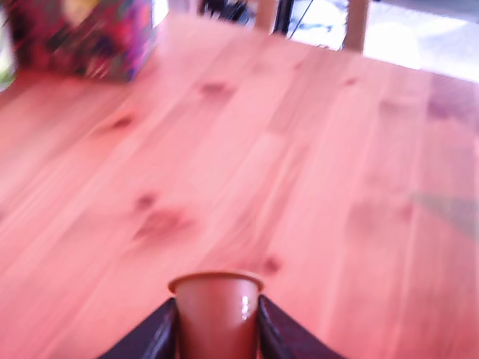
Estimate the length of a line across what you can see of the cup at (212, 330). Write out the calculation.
True size ≈ 2.1 cm
Opposite edges: (179, 330), (256, 330)
Apparent size = 256 - 179 = 77 px
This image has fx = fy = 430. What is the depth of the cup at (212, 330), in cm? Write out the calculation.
Distance from the camera = focal length * true size / apparent size = 430 * 2.1 / 77 = 11.7 cm
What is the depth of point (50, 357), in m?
0.246
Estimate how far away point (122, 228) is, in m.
0.313
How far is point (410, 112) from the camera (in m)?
0.436
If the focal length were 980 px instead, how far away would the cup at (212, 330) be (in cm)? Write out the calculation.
Distance from the camera = focal length * true size / apparent size = 980 * 2.1 / 77 = 26.7 cm
